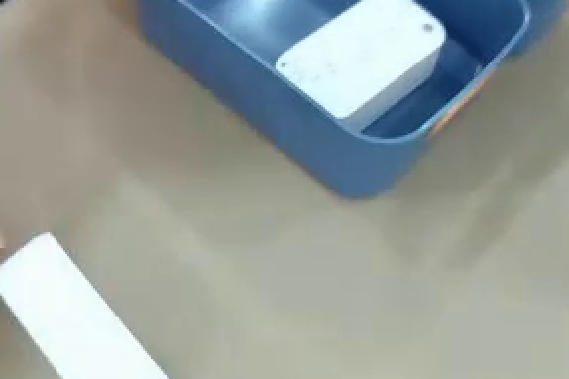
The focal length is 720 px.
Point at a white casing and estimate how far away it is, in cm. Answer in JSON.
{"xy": [363, 62], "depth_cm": 51.3}
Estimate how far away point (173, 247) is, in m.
0.508
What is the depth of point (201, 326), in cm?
48.5
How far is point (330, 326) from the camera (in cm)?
49.2
